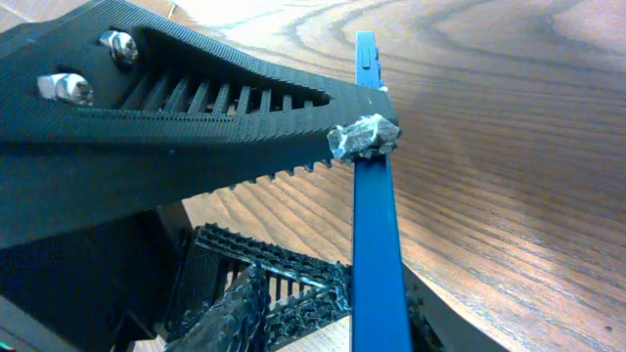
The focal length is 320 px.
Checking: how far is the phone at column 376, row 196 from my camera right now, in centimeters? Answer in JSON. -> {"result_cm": 6.3}
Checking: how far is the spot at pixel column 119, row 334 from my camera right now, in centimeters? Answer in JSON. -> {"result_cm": 10.0}
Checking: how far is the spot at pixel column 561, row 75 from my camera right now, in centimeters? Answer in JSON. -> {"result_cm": 20.8}
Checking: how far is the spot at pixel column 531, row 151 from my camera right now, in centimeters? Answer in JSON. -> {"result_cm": 20.2}
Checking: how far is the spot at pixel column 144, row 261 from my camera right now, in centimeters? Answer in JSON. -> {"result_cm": 11.0}
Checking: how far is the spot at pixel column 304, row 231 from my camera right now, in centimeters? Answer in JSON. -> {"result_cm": 28.7}
